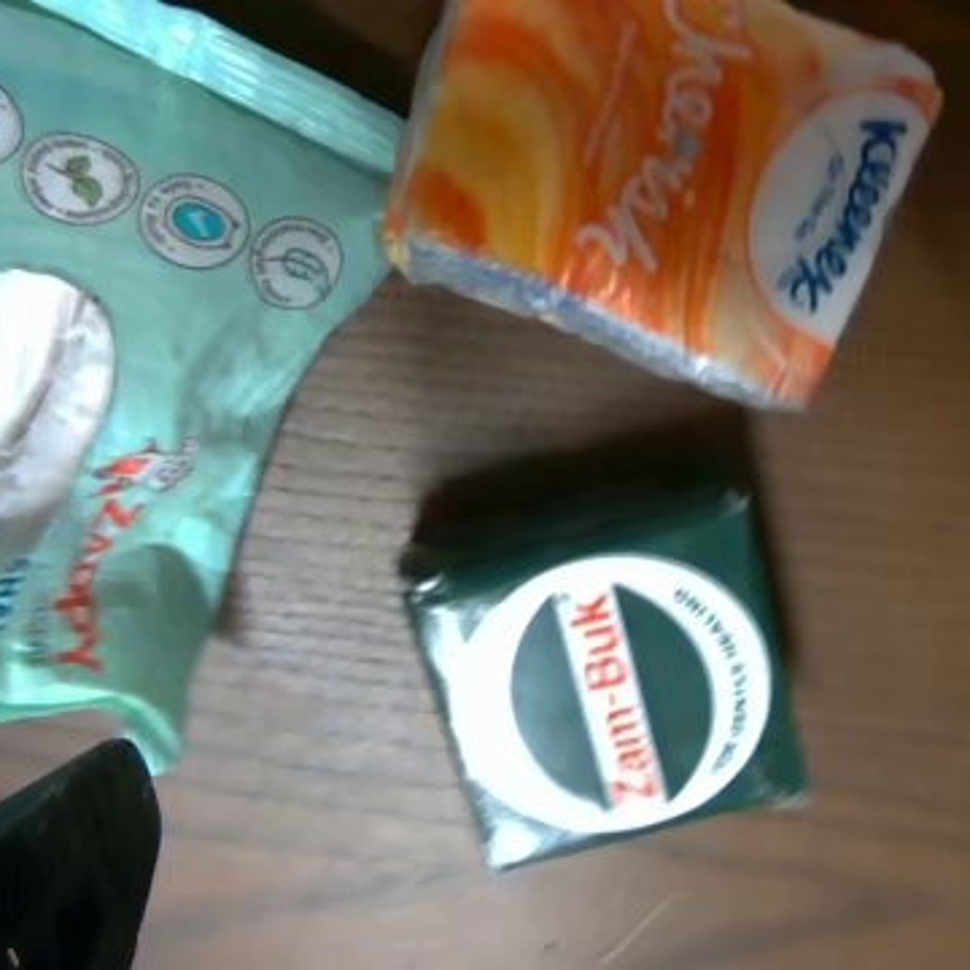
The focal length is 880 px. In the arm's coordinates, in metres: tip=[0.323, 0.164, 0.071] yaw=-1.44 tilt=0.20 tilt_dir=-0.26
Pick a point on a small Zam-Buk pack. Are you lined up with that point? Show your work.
Small Zam-Buk pack: at (602, 661)
Going straight down, the gripper lands at: (556, 606)
Offset right in the image ≈ 0.009 m
Offset up in the image ≈ -0.010 m
Image right, in the arm's axes = (cos(yaw), sin(yaw)) = (cos(-1.44), sin(-1.44)) = (0.130, -0.991)
Image up, in the arm's axes = (-sin(yaw), cos(yaw)) = (0.991, 0.130)
Move = offset right * image right + offset up * image up = 0.009 * (0.130, -0.991) + (-0.010) * (0.991, 0.130) = (-0.009, -0.010) m
Goal = tip + move = (0.323, 0.164) + (-0.009, -0.010) = (0.314, 0.154) m
Length of the move = sqrt((-0.009)^2 + (-0.010)^2) = 0.013 m
Lined up (within 0.02 m)? 0.013 < 0.02, so yes
